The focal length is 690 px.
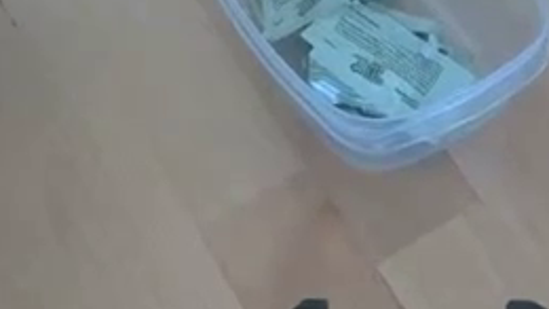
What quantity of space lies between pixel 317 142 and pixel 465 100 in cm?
6.9

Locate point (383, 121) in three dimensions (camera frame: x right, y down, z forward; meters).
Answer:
(0.034, -0.010, 0.214)

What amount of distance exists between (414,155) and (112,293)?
0.120 metres

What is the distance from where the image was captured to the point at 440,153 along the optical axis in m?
0.257

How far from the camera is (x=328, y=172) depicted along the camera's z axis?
26.1 cm

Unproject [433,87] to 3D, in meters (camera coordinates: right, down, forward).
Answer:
(0.061, -0.025, 0.259)

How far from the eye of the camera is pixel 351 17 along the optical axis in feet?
0.896

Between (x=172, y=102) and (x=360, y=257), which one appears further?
(x=172, y=102)

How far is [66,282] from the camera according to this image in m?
0.253

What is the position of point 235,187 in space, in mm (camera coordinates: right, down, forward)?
(-14, 13, 263)

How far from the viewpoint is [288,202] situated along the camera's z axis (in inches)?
10.09

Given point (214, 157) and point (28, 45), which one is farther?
point (28, 45)

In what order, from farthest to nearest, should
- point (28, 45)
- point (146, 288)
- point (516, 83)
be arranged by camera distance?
1. point (28, 45)
2. point (146, 288)
3. point (516, 83)

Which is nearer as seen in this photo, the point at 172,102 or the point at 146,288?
the point at 146,288

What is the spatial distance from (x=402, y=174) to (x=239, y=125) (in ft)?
0.221

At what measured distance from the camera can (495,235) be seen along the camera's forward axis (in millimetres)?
237

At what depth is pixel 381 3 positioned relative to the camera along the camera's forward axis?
0.290 metres

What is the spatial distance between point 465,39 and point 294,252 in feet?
0.361

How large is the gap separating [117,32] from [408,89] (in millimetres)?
130

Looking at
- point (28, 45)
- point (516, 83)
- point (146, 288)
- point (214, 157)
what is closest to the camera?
point (516, 83)

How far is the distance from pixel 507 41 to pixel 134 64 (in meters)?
0.153

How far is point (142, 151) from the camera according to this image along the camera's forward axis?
0.277 m

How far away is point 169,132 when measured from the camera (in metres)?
0.280
